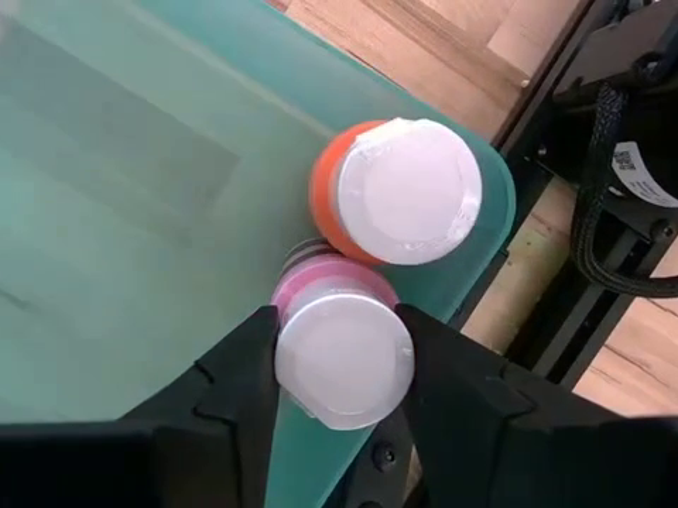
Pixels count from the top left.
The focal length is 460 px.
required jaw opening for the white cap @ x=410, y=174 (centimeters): 2.6
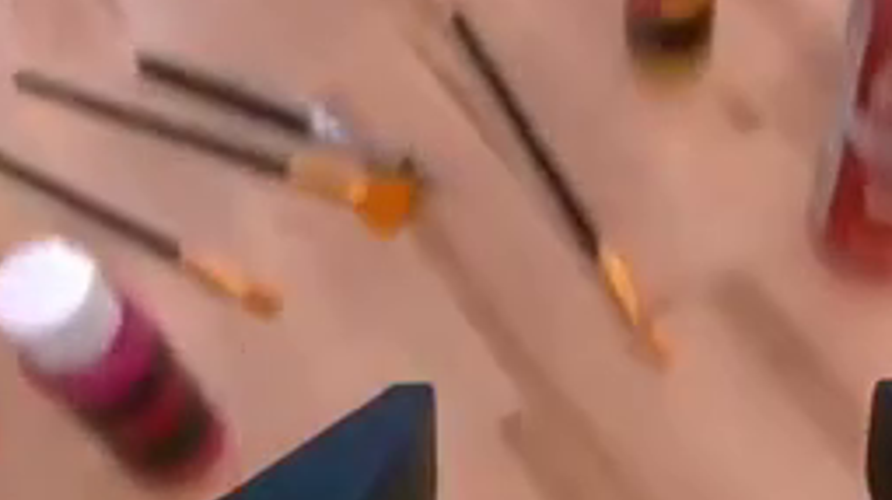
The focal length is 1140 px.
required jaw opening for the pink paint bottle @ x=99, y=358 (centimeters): 3.0
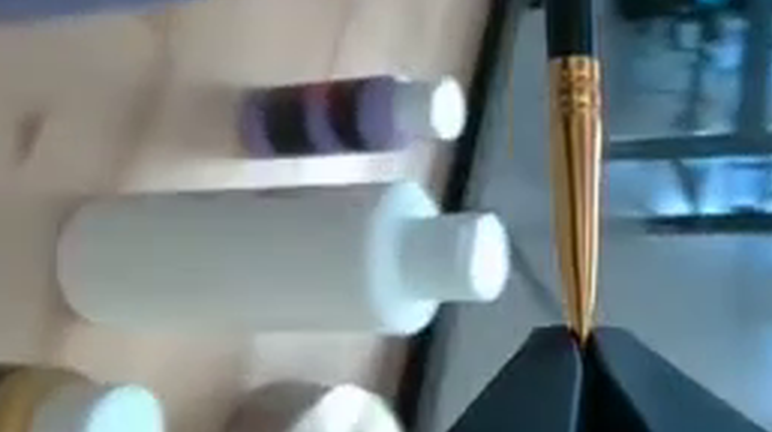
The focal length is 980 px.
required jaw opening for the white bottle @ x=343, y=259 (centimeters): 4.5
